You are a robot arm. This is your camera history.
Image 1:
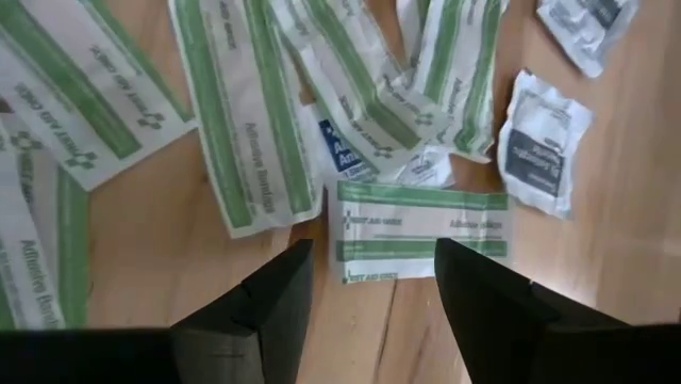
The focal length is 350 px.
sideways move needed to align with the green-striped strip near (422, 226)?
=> right by 1.9cm
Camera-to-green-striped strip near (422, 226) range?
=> 13.5cm
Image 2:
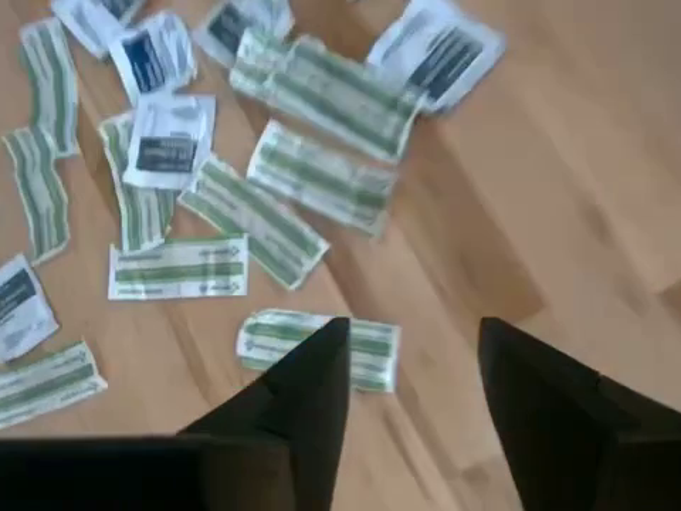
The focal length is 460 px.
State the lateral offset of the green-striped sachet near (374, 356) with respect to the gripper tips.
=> left by 1.3cm
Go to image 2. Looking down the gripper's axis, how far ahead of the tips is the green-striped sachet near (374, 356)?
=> 10.7cm
